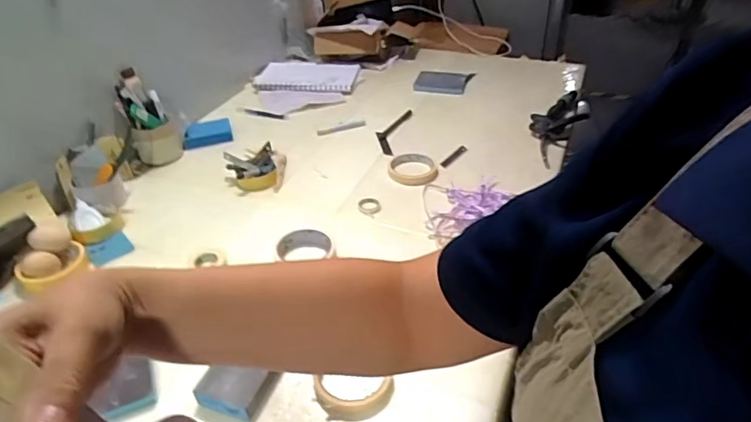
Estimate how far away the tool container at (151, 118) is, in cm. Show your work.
Opposite edges: (123, 69), (171, 163)
True size ≈ 21.0 cm
Size in the image = √((171 - 123)² + (163 - 69)²) = 106 px
Focal length ≈ 520 px
Distance = focal length × true size / size in the image = 520 × 21.0 / 106 = 103.0 cm
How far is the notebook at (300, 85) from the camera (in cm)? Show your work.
Opposite edges: (252, 85), (354, 85)
True size ≈ 25.8 cm
Size in the image = 354 - 252 = 102 px
Distance = focal length × true size / size in the image = 520 × 25.8 / 102 = 131.5 cm
